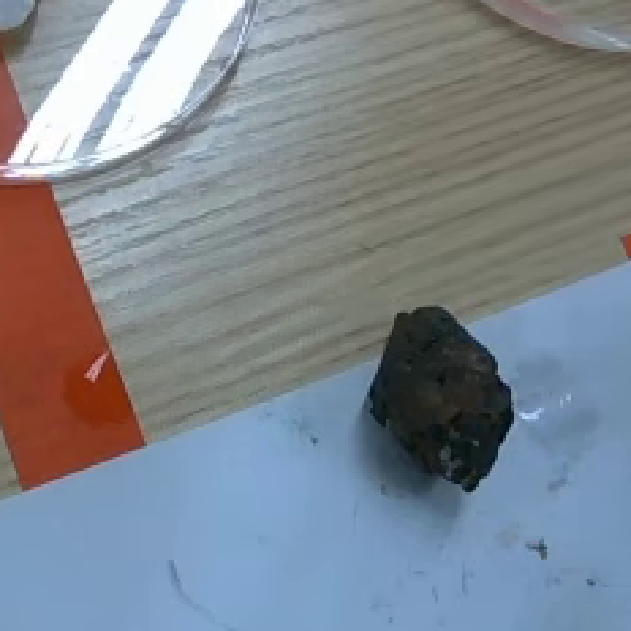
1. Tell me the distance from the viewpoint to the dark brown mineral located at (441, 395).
Around 16.4 centimeters.
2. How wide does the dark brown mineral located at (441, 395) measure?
It's about 2.4 centimeters across.
